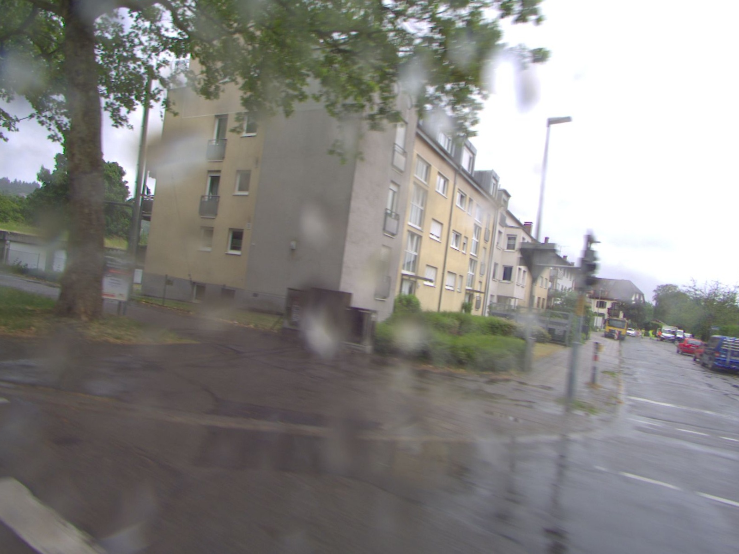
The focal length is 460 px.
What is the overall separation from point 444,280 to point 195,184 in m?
16.0

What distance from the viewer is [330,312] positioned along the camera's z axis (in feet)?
38.8

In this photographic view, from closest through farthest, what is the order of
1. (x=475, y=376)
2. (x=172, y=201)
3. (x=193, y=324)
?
(x=475, y=376)
(x=193, y=324)
(x=172, y=201)

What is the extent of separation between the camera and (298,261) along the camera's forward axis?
1804 cm

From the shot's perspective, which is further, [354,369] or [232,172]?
[232,172]

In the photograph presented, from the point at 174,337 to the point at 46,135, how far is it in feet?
27.1

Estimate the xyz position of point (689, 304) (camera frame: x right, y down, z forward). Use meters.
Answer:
(45.91, 3.90, 65.94)

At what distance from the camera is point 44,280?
64.9ft

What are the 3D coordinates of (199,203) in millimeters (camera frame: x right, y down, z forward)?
(-8576, -3581, 22975)

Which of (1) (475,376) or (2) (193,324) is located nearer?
(1) (475,376)

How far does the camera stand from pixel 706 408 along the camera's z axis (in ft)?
37.6

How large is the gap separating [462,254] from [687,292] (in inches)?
2041

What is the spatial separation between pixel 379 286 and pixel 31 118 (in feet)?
42.3

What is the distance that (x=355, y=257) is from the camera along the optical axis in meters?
17.7

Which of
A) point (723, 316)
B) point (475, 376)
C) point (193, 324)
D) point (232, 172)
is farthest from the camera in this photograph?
point (723, 316)

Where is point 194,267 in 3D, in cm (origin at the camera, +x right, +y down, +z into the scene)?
(-875, -48, 2273)

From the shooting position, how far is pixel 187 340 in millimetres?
8912

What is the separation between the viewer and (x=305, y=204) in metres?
18.1

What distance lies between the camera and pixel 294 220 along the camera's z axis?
60.1ft

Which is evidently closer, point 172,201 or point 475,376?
point 475,376

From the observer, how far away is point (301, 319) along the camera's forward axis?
40.4 feet

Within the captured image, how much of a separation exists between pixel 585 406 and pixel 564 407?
1.73 ft

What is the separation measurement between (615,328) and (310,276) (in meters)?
51.9
